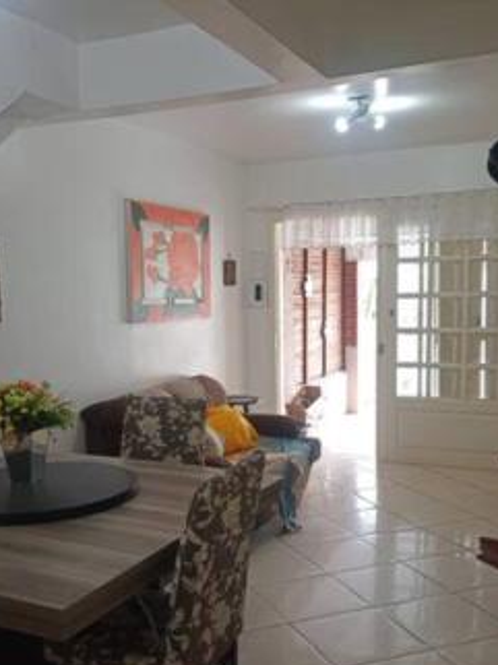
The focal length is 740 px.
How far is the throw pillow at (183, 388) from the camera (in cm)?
512.5
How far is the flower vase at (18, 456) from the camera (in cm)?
263.3
